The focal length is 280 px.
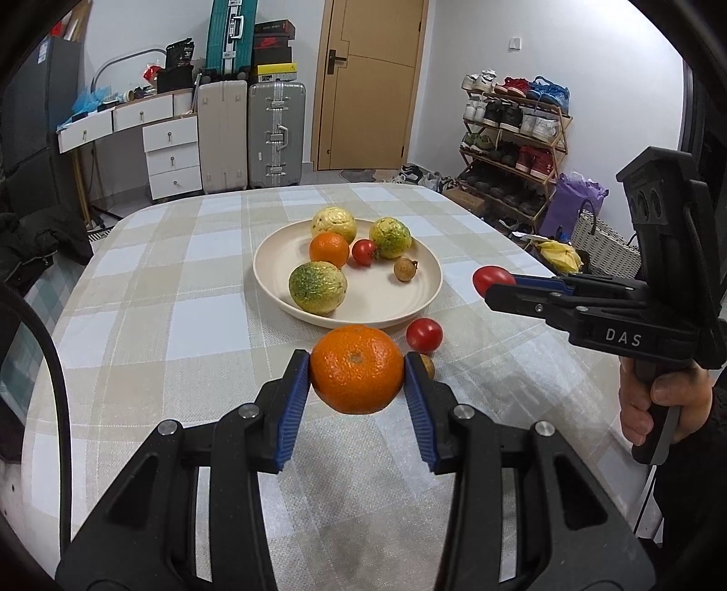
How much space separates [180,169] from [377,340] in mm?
1746

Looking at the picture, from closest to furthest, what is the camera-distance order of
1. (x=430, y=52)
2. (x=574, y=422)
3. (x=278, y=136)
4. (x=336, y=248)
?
(x=574, y=422)
(x=336, y=248)
(x=278, y=136)
(x=430, y=52)

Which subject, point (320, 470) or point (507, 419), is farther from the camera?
point (507, 419)

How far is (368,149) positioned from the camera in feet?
7.433

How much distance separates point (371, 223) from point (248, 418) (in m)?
0.319

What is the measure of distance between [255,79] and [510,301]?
5.995 ft

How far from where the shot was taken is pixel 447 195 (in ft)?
5.095

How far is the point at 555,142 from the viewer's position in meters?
1.020

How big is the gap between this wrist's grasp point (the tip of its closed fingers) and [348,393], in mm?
29

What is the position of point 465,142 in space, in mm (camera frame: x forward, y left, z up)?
(1518, -694, 907)

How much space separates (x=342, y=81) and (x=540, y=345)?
2.301 meters

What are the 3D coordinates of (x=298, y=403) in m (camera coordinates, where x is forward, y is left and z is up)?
(0.092, 0.021, -0.042)

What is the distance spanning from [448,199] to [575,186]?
962 mm

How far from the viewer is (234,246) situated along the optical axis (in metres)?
0.334

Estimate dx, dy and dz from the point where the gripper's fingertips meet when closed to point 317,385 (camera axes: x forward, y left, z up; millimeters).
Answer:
(-22, 16, -6)

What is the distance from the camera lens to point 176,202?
0.440m

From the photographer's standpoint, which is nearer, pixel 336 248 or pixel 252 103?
pixel 336 248

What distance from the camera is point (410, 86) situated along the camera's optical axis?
2.013 metres

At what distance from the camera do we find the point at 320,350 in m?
0.112

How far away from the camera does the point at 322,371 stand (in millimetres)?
107

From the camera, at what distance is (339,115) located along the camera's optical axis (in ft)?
6.461

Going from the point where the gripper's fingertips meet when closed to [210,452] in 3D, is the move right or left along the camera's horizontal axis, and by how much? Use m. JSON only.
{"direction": "left", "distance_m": 0.042}

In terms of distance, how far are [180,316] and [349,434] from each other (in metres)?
0.187

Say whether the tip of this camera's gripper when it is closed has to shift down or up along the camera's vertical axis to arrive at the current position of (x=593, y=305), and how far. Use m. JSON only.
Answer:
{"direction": "up", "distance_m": 0.023}

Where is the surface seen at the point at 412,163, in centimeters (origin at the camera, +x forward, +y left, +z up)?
(246.5, -53.4, 115.8)

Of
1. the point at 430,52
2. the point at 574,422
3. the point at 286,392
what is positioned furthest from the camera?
the point at 430,52

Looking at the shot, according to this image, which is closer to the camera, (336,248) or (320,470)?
(320,470)
